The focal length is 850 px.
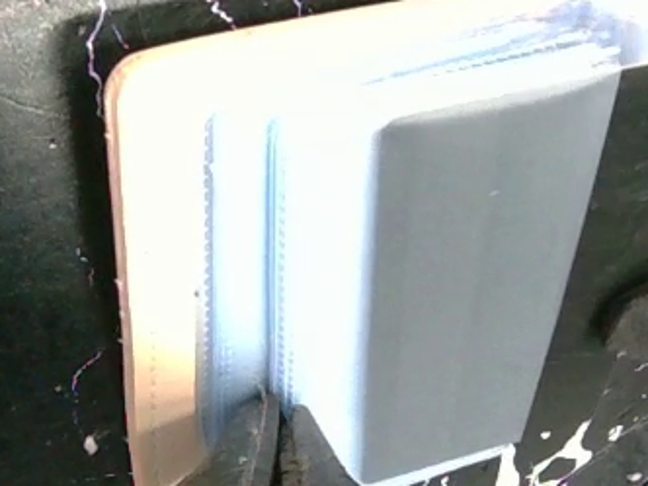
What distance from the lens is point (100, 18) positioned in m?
0.104

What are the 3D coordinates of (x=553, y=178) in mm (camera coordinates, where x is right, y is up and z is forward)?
(38, 11, 144)

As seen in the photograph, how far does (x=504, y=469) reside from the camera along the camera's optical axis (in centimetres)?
22.2

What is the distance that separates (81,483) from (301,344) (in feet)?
0.142

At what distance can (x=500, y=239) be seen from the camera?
14.7 cm

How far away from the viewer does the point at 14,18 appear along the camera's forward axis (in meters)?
0.098

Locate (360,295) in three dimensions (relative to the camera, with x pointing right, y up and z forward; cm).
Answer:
(0.6, -0.9, 14.0)

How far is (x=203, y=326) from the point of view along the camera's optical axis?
12.8cm

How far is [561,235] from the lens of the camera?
0.496 ft

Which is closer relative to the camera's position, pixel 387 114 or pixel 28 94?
pixel 28 94

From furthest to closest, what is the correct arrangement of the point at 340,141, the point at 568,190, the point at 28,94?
the point at 568,190
the point at 340,141
the point at 28,94

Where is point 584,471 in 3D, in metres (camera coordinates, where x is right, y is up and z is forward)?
(0.080, -0.070, 0.256)

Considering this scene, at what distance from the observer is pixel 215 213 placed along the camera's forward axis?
0.120m

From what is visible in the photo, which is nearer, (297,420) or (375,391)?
(297,420)

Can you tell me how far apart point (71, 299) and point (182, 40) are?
0.129 feet

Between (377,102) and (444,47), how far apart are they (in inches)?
0.58

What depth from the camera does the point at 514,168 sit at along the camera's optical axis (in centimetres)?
14.0

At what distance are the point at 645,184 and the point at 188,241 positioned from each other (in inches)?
3.21

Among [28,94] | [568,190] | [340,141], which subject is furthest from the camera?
[568,190]

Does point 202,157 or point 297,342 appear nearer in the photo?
point 202,157

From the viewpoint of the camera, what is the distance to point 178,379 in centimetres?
13.1
